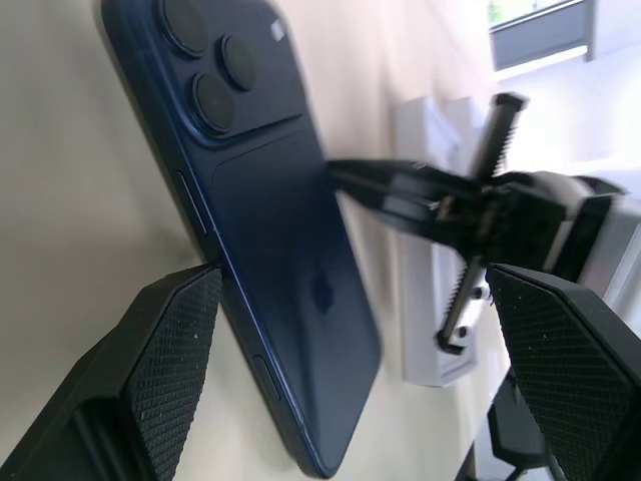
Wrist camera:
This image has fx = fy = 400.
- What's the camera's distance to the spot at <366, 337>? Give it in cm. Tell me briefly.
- Maybe 17.3 cm.
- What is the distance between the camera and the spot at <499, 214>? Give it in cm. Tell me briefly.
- It's about 16.8 cm away.
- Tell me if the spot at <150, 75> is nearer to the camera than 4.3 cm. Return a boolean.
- False
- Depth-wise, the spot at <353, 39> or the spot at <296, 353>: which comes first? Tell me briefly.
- The spot at <296, 353> sits closer.
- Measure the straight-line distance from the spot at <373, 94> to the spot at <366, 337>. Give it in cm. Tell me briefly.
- 13.5 cm or so.
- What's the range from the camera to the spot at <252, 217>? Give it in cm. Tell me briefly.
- It's 11.5 cm away.
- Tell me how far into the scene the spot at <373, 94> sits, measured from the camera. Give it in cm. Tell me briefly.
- That's 22.2 cm.
